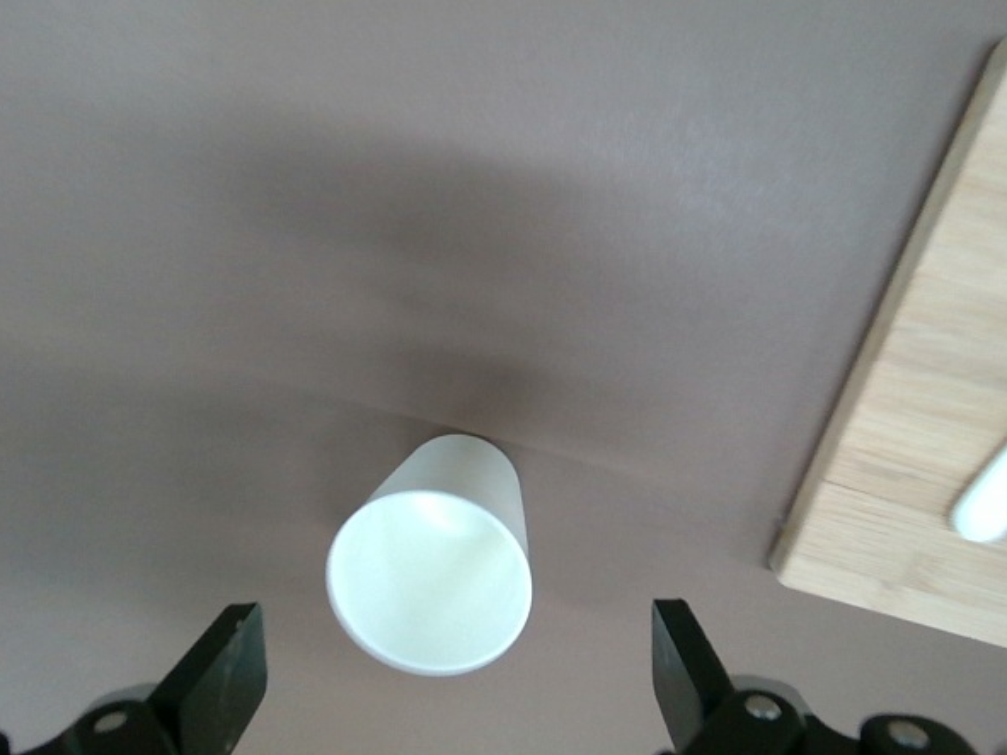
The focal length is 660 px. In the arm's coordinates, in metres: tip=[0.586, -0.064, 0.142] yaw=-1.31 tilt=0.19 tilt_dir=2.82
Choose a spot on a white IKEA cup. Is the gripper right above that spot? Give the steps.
White IKEA cup: at (423, 542)
Going straight down, the gripper lands at: (507, 415)
Offset right in the picture: about -0.039 m
Offset up in the picture: about -0.059 m
Picture right, in the arm's axes = (cos(yaw), sin(yaw)) = (cos(-1.31), sin(-1.31)) = (0.258, -0.966)
Picture up, in the arm's axes = (-sin(yaw), cos(yaw)) = (0.966, 0.258)
Move = offset right * picture right + offset up * picture up = -0.039 * (0.258, -0.966) + (-0.059) * (0.966, 0.258) = (-0.067, 0.022) m
Goal = tip + move = (0.586, -0.064) + (-0.067, 0.022) = (0.519, -0.042) m
Distance to move = sqrt((-0.067)^2 + 0.022^2) = 0.071 m
Lined up (within 0.02 m)? 0.071 >= 0.02, so no
